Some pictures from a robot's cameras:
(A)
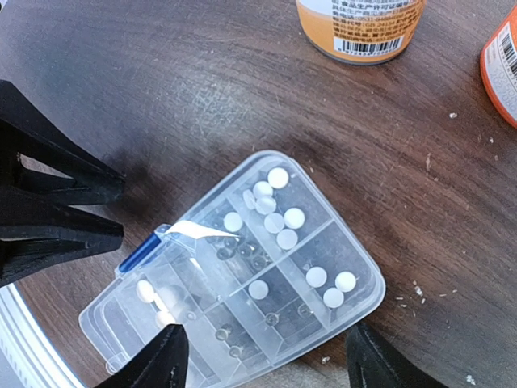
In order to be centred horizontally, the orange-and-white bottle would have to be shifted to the left.
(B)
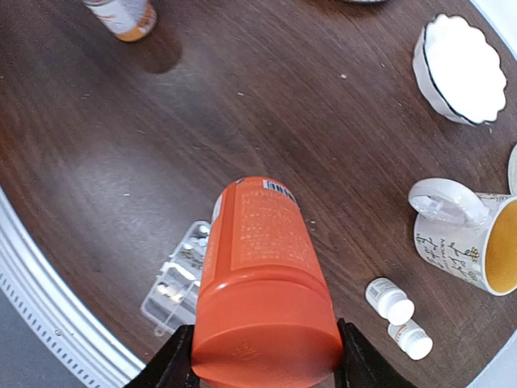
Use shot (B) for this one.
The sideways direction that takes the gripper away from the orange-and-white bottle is right.
